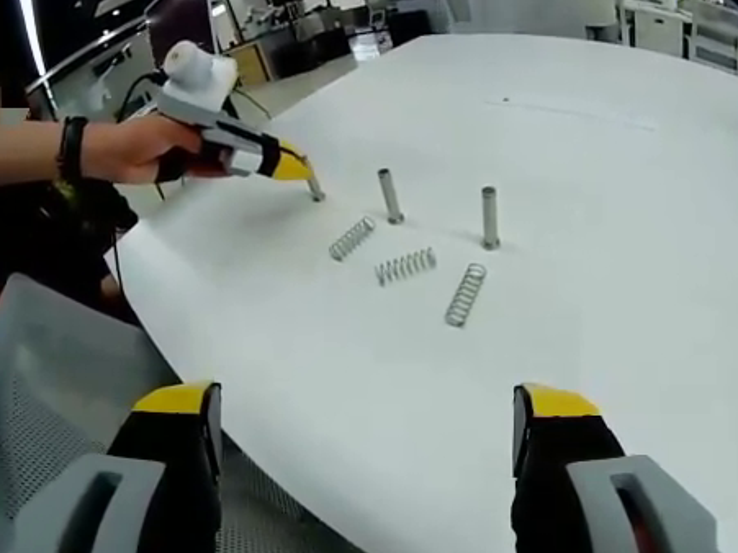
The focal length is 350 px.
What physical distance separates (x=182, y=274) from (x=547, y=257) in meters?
0.399

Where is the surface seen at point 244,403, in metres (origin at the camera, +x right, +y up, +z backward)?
(-0.096, -0.101, -0.247)

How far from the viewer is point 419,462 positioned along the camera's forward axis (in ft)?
0.624

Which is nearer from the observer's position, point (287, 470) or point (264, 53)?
point (287, 470)

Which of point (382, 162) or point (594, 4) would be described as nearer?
point (382, 162)

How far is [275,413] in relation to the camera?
0.236 metres

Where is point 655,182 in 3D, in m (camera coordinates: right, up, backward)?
(0.324, 0.094, -0.281)

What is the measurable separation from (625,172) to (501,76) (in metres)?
0.394

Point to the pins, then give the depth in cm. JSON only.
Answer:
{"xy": [390, 197], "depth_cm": 32.3}

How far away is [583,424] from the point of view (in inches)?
2.67

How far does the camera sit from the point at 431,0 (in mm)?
3381

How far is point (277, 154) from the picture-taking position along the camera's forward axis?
1.114ft

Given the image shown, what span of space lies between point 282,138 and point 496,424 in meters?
0.590

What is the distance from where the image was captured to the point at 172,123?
26.6cm

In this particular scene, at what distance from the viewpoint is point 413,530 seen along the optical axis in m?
0.161

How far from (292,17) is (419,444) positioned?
5710mm

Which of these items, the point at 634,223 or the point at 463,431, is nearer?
the point at 463,431

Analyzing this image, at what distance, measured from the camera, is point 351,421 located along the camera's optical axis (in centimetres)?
22.0
